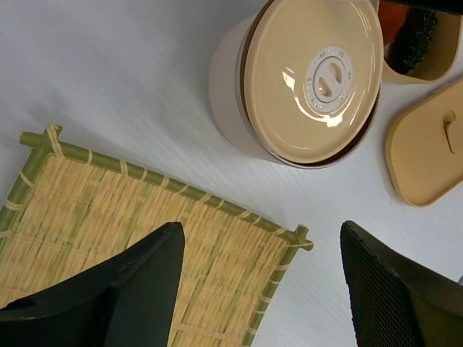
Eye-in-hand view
<question>The round lid sideways from the fingers: how far (cm)?</question>
<answer>right by 3.3 cm</answer>
<question>How far does the hand have to reach forward to get level with the round lid (cm)?</question>
<answer>13.3 cm</answer>
